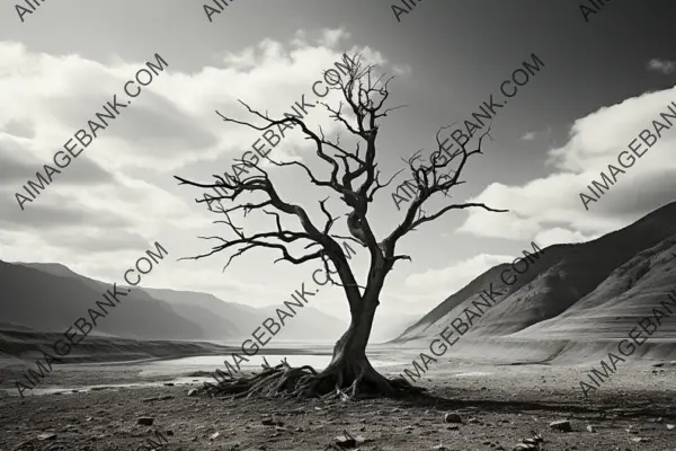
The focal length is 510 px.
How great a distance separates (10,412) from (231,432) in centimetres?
762

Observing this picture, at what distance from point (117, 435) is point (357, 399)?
7.07 metres

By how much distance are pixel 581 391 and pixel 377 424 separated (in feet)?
33.5

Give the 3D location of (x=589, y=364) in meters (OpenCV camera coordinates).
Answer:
(21.38, 11.81, 42.97)

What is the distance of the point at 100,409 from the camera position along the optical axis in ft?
45.1

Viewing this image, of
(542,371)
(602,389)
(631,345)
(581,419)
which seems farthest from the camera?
(631,345)

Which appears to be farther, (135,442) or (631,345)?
(631,345)

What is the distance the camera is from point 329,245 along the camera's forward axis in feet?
56.8

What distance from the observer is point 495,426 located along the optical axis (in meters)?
10.2

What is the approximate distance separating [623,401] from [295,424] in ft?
30.4

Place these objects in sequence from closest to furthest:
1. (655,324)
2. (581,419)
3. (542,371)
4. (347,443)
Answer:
(347,443) → (581,419) → (542,371) → (655,324)

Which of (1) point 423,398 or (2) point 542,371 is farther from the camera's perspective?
(2) point 542,371

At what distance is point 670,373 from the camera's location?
2877cm

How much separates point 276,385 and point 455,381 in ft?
37.7

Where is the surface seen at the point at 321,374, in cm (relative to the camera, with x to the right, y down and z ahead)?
(-52, 479, 1625)

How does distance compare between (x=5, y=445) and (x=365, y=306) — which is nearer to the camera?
(x=5, y=445)

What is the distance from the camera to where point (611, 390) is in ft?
57.7

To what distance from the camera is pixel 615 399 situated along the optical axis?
14477 mm

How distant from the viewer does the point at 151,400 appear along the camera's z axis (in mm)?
15547

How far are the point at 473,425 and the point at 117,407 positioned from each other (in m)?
9.77

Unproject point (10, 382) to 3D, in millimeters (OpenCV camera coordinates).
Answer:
(-16489, 7918, 25500)

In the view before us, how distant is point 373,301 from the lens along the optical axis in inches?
668

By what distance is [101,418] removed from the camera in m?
12.0
